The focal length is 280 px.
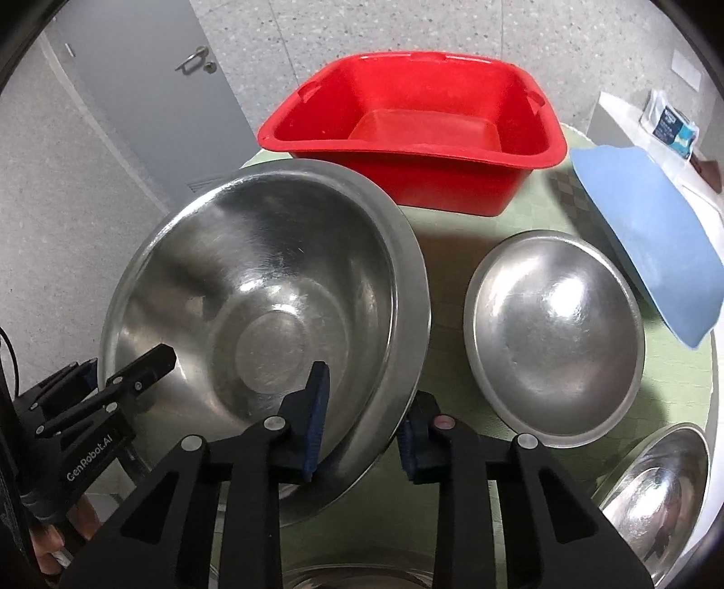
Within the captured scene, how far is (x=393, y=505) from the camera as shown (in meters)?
0.127

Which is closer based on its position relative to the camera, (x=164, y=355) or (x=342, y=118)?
(x=164, y=355)

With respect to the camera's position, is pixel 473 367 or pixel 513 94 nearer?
pixel 473 367

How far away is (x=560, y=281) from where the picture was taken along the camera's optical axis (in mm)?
132

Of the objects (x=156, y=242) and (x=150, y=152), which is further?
(x=150, y=152)

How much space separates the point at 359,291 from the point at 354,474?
98 mm

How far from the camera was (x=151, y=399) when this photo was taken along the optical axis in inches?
5.41

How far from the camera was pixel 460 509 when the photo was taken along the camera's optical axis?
4.4 centimetres

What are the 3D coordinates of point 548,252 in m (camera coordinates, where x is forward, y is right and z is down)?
(0.132, 0.110, -0.026)

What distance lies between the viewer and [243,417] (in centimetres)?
15.8

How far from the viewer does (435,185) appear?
0.558 ft

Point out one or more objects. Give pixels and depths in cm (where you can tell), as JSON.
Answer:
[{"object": "green round table", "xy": [457, 272], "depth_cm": 17.7}, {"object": "blue tray", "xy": [647, 236]}, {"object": "large steel bowl", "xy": [272, 290], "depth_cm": 19.2}, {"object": "white counter", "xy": [634, 118]}, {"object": "medium steel bowl", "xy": [554, 335], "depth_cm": 12.4}, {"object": "red plastic basin", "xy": [416, 127], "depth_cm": 25.3}]

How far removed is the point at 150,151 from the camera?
3.449 ft

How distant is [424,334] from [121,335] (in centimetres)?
19.0

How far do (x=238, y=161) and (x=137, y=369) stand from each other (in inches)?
49.45

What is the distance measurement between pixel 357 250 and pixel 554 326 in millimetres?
118

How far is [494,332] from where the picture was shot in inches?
4.90

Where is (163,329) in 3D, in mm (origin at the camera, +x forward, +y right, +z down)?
(165, -137, 23)
